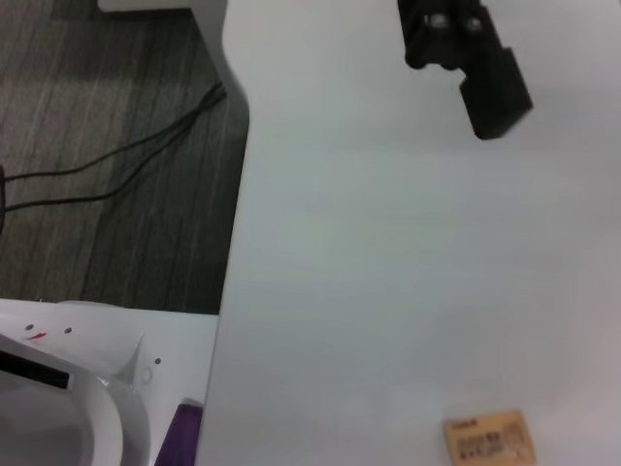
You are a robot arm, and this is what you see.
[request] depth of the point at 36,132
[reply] Approx. 132.7 cm
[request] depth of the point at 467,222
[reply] Approx. 28.4 cm
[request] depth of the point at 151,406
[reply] Approx. 75.7 cm
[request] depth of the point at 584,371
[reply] Approx. 25.3 cm
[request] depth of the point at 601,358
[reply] Approx. 25.4 cm
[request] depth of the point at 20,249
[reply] Approx. 121.8 cm
